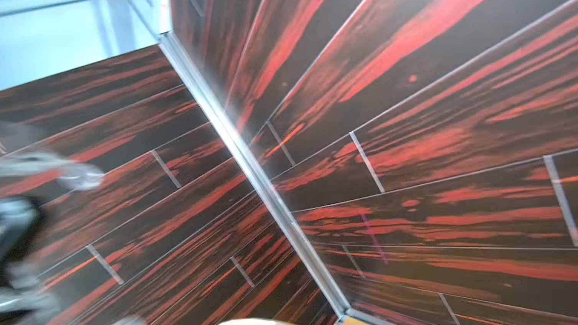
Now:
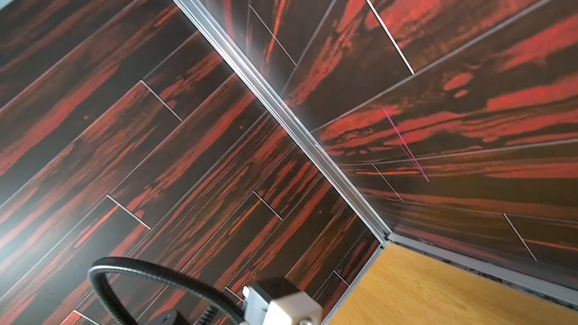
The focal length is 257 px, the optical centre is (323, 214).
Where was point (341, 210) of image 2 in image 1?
[307, 282]
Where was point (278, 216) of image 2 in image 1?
[250, 282]
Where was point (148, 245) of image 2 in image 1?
[115, 301]
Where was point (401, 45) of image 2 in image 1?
[377, 175]
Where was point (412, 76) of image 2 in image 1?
[381, 193]
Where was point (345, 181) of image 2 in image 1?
[314, 257]
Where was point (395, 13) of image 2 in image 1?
[375, 159]
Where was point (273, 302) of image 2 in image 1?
moved
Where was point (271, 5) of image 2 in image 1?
[286, 128]
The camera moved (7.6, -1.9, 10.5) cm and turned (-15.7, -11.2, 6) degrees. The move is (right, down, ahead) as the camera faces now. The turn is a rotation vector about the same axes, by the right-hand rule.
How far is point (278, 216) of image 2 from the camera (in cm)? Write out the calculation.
Match in image 1: (250, 282)
Lens distortion: small
Without the rotation = (250, 282) rotated by (15.7, 11.2, -6) degrees = (307, 213)
Shift in x = 307 - 278 = 29 px
Pixels from centre = 307 - 323 = -16 px
Depth = (focal length * move right - pixels from centre * move ahead) / shift = (257 * 7.6 - (-16) * 10.5) / 29 = (1953.2 - (-168)) / 29 = 2121.2 / 29 = 73.1 cm
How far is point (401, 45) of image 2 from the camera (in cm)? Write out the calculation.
Match in image 1: (377, 175)
Lens distortion: small, but non-square pixels can throw off triangulation
Depth ~ 27.4 cm
